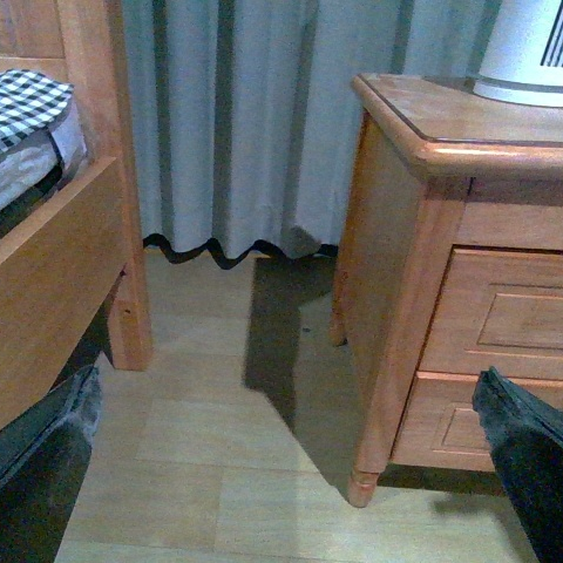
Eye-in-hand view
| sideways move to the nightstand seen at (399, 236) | 5.5 inches right |
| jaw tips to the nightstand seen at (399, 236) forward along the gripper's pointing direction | 13.3 inches |
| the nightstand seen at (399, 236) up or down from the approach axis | down |
